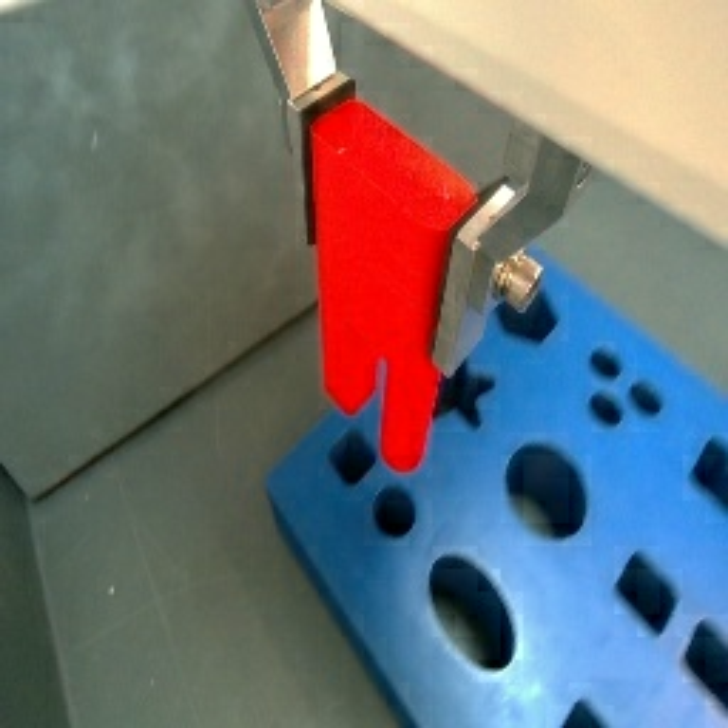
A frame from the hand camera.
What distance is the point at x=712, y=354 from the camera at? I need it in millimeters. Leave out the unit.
343
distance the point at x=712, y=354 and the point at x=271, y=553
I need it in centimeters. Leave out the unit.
35.0
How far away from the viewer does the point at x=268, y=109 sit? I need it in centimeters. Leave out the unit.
33.5
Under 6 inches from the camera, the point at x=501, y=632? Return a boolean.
False
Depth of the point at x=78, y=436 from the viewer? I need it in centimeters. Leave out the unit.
29.6
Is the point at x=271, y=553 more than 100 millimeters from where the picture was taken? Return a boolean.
True
